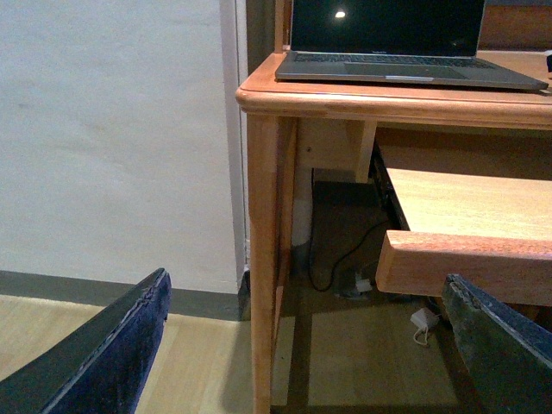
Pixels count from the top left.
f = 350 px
(1) Which way is the desk leg at pixel [263, 260] from the fingertips, left or right, and how far?
Solution: left: 1.0 inches
(2) How far must the jaws travel forward to reach the level of the desk leg at pixel [263, 260]?
Solution: ~12.7 inches
